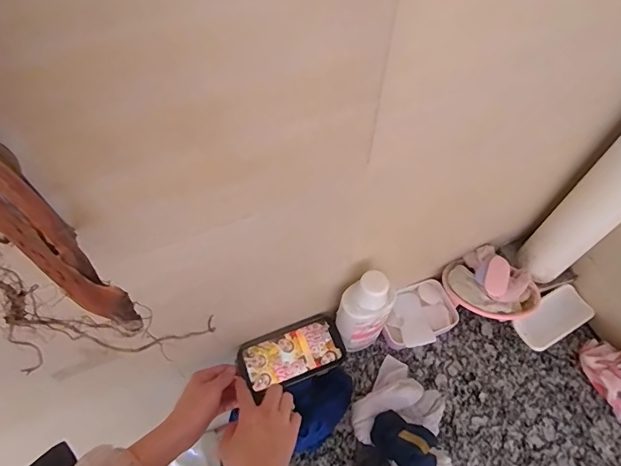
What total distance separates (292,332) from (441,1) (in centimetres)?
49.8

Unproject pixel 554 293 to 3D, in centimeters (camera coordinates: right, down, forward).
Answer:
(42.0, 10.5, 73.0)

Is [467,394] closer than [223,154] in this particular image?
No

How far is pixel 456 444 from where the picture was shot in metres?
0.64

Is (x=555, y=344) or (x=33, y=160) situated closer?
(x=33, y=160)

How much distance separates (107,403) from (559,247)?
0.71 meters

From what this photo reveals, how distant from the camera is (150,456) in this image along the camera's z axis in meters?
0.49

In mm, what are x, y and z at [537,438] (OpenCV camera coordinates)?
(346, 314, 647)

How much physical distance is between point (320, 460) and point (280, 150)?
499 mm

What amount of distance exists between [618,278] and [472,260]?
226 millimetres

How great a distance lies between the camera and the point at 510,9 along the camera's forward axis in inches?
12.36

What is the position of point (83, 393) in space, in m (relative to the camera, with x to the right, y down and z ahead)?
(-0.301, 0.213, 0.561)

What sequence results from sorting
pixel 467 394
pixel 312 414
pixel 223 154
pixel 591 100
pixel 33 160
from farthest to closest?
pixel 467 394
pixel 312 414
pixel 591 100
pixel 223 154
pixel 33 160

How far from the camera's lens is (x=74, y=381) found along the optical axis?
0.51 metres

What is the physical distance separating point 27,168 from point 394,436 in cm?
52.6

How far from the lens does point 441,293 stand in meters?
0.75

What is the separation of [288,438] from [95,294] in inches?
14.12

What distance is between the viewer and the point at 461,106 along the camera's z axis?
1.277ft

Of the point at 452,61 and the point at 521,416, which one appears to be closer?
the point at 452,61

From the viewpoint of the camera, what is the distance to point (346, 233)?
500mm

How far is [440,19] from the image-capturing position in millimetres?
288

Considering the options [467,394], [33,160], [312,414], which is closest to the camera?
[33,160]

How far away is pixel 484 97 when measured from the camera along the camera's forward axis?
0.39m
